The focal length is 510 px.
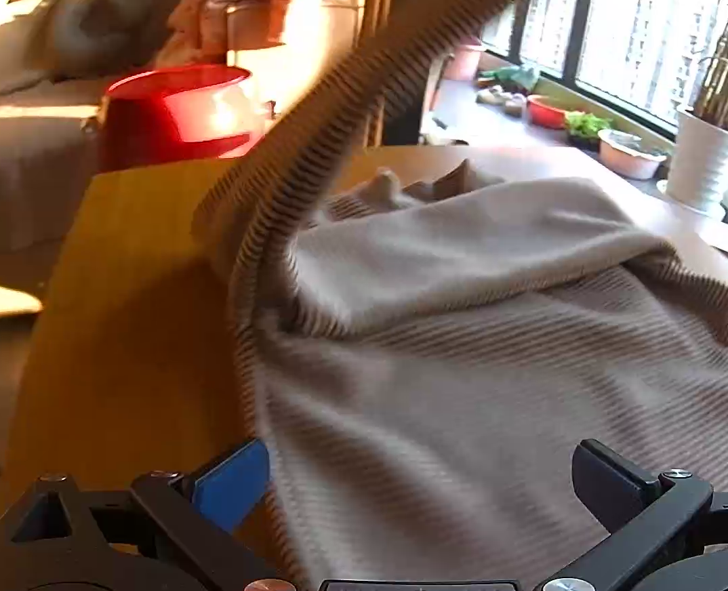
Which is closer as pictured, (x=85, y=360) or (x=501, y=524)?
(x=501, y=524)

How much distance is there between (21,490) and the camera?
0.169 m

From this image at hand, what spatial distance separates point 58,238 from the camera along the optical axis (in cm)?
87.8

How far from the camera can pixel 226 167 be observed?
0.438 metres

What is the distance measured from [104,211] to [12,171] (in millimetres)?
636

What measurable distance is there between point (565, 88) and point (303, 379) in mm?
3024

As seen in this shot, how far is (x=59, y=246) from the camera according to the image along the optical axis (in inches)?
34.93

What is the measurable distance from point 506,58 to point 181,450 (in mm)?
3785

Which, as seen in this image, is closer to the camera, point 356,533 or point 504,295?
point 356,533

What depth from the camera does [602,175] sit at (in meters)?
0.494

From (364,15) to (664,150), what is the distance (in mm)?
1772

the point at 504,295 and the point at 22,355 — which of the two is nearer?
the point at 504,295

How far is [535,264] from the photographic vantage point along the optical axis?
26.9cm

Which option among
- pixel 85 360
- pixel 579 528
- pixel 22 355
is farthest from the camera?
pixel 22 355

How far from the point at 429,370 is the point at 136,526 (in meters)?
0.159

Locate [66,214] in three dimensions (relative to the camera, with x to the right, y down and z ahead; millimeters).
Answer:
(-580, -162, 858)

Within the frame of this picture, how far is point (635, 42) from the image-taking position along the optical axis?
2226 millimetres

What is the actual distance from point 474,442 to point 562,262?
5.16 inches

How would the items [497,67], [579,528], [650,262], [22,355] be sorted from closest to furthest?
[579,528] < [650,262] < [22,355] < [497,67]

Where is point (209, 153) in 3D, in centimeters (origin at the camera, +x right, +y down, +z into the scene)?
(-19.9, -18.1, 61.2)

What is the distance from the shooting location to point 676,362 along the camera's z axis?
0.228m

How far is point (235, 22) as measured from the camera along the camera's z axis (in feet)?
2.567

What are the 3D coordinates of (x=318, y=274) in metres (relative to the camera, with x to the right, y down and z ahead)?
(-0.023, -0.011, 0.263)
